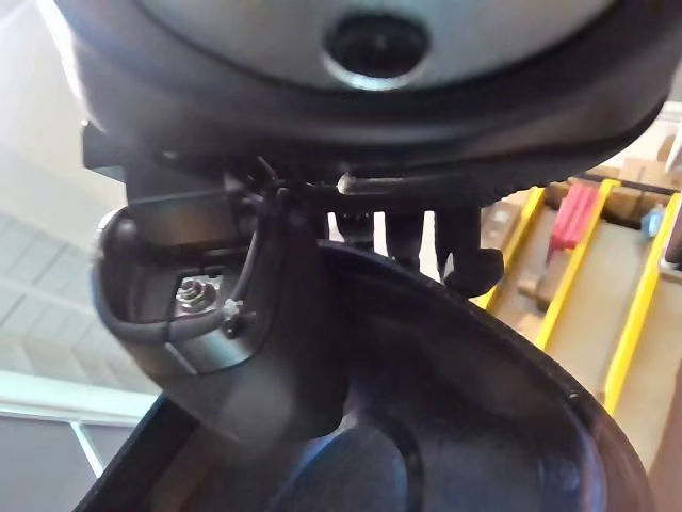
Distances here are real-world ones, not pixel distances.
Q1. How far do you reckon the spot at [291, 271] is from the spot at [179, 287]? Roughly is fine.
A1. 2 cm

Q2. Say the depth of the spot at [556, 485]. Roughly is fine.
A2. 8 cm

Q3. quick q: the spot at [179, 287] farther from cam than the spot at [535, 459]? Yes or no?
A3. No

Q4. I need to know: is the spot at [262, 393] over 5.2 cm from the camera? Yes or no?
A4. Yes

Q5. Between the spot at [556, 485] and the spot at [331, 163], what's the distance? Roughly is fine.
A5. 10 cm

